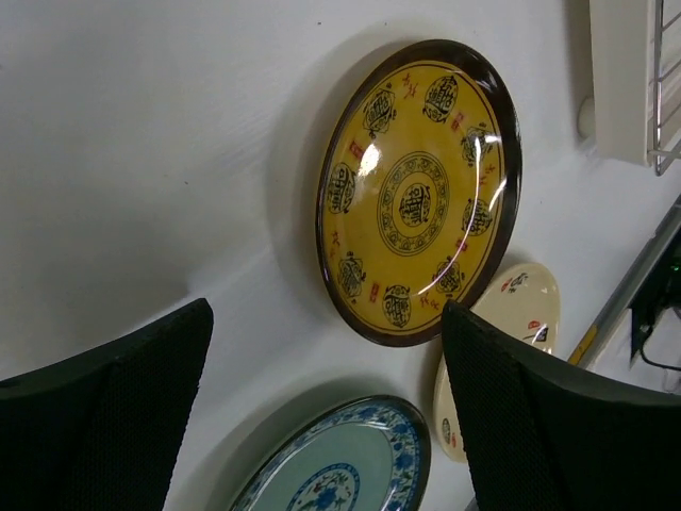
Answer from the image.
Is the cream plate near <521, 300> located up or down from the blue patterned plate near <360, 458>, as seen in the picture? up
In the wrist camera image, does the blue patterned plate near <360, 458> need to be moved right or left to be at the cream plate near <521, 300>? right
